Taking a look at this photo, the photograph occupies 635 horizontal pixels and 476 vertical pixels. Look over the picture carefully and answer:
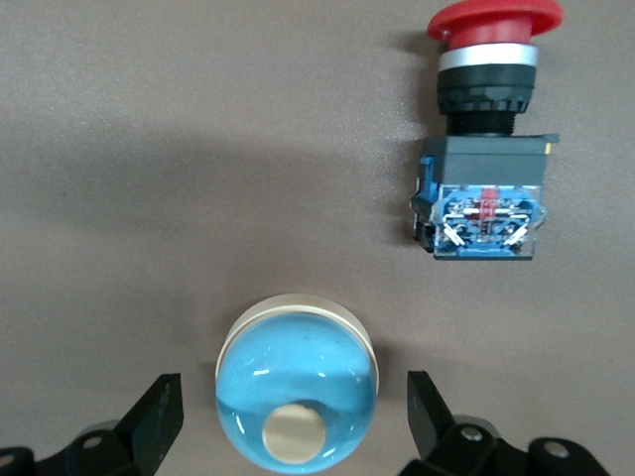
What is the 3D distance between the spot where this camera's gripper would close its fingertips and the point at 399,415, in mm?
48

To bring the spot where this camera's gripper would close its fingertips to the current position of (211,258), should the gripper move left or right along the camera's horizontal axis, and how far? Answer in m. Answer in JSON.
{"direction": "left", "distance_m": 0.032}

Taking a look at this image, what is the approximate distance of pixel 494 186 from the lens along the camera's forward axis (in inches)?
4.71

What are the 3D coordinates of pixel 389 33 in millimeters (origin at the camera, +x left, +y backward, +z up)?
(-25, -137, 74)

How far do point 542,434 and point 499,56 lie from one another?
0.519 ft

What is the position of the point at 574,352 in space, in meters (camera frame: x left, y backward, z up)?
(-0.109, -0.162, -0.048)

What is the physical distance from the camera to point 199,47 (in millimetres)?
137

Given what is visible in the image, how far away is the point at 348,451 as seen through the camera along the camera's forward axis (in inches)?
5.22

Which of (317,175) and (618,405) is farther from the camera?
(618,405)

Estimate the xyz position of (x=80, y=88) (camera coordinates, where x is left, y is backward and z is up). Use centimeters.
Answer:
(8.7, -13.9, 5.5)

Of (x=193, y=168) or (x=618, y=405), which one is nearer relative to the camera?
(x=193, y=168)

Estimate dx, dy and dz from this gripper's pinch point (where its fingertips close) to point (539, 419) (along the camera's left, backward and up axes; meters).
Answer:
(-0.107, -0.003, -0.020)

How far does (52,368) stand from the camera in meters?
0.16

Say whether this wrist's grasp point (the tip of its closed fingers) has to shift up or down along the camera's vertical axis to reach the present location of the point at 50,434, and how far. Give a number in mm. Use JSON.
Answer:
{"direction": "down", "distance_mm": 24}

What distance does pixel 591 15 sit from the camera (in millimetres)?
138

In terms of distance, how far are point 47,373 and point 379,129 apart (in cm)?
16.8

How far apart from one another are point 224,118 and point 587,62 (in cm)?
13.6

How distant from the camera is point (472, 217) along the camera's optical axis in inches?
4.79

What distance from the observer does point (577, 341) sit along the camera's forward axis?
161mm

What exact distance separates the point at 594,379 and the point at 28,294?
239 mm

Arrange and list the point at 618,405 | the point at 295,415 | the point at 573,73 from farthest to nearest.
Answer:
the point at 618,405
the point at 573,73
the point at 295,415

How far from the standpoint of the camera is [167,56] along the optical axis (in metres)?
0.14

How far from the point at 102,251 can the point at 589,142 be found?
7.64 inches

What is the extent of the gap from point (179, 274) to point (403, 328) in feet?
0.31

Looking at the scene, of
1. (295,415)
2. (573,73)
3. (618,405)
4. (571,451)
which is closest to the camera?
(571,451)

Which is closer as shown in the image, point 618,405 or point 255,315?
point 255,315

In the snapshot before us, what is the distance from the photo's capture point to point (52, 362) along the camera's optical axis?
0.16 metres
